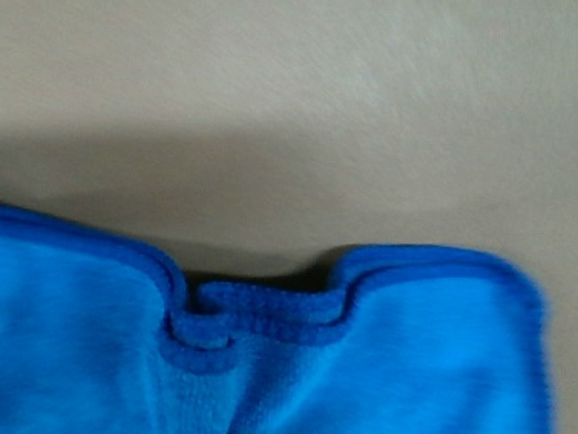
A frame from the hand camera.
Q: Distance of point 46,111 from the lens? Measure in cm. No need to be exact.
A: Approximately 17 cm.
Q: How far off is point 445,178 from whoever took this picture? Measure in cm. No need to be exact.
A: Approximately 19 cm.
Q: What is the depth value of point 204,410? Measure in cm. No need to be exact.
A: Approximately 15 cm.
Q: Distance of point 357,48 from the lens? Measure in cm. No need to be exact.
A: Approximately 18 cm.
Q: Distance, point 46,111 to point 141,368? Measure in cm. No need to be exact.
A: Approximately 8 cm.
